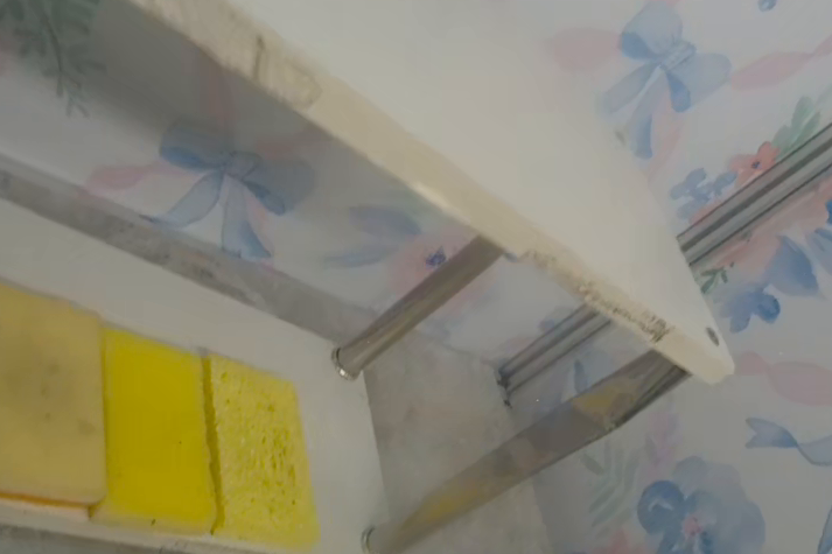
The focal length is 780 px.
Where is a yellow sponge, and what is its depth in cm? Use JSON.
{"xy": [267, 507], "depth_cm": 50.8}
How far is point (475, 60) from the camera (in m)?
0.365
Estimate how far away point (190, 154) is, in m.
0.669
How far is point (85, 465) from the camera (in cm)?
41.9
